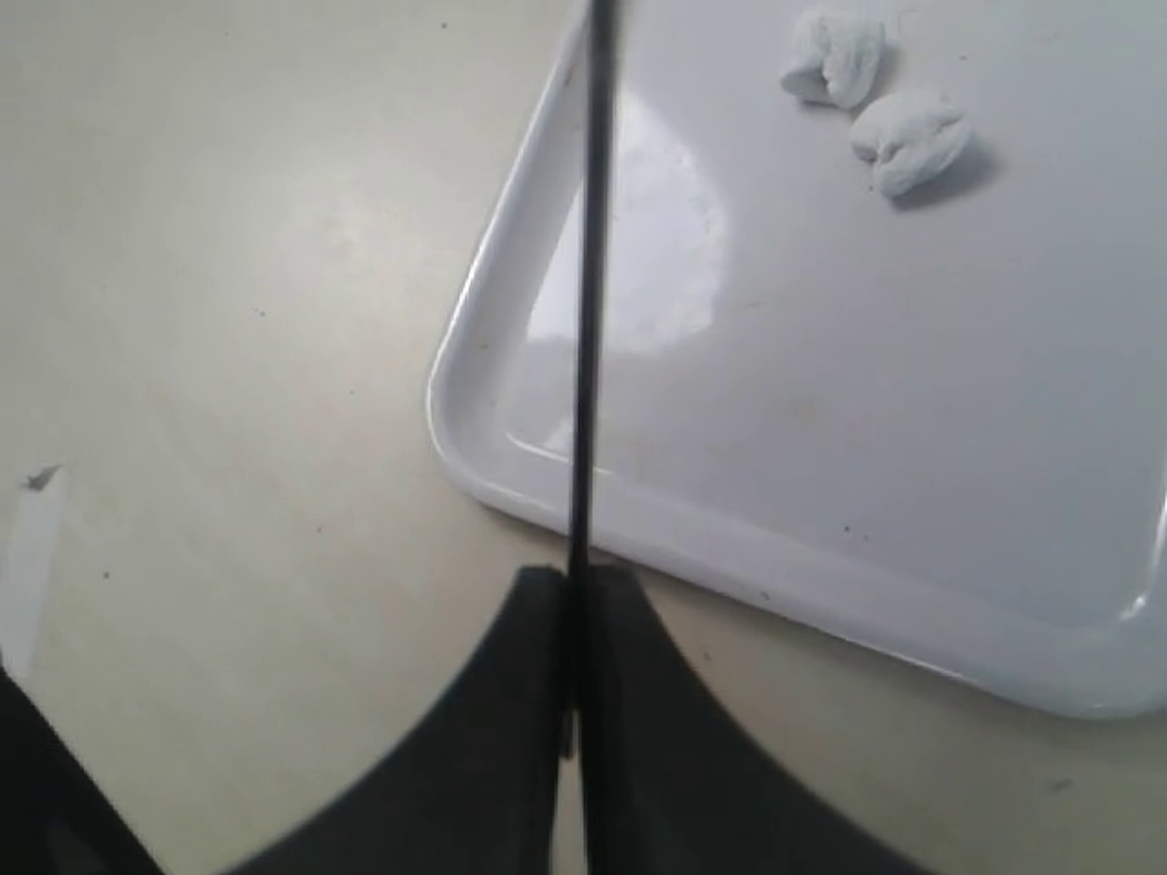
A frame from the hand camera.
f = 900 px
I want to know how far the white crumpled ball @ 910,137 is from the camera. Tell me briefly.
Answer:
22.3 centimetres or so.
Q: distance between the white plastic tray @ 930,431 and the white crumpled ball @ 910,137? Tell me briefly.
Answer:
It's about 7.3 centimetres.
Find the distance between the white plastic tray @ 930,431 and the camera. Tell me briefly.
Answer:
The white plastic tray @ 930,431 sits about 20.9 centimetres away.
